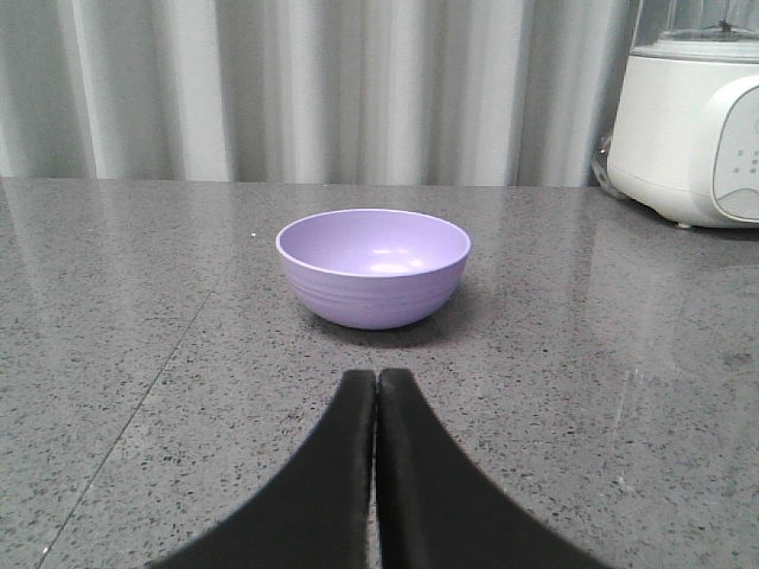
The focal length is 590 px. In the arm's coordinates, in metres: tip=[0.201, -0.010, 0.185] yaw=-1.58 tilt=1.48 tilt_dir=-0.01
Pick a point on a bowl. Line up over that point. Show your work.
Bowl: at (399, 283)
Going straight down, the gripper lands: below the picture
Offset right in the picture ≈ 0.016 m
Offset up in the picture ≈ 0.211 m
Picture right, in the arm's axes = (cos(yaw), sin(yaw)) = (cos(-1.58), sin(-1.58)) = (-0.009, -1.000)
Picture up, in the arm's axes = (-sin(yaw), cos(yaw)) = (1.000, -0.009)
Move = offset right × picture right + offset up × picture up = 0.016 × (-0.009, -1.000) + 0.211 × (1.000, -0.009) = (0.211, -0.018) m
Target = tip + move = (0.201, -0.010) + (0.211, -0.018) = (0.412, -0.028) m
Distance to move = √(0.211² + (-0.018)²) = 0.212 m
Lined up before the move (within 0.02 m)? 0.212 ≥ 0.02, so no
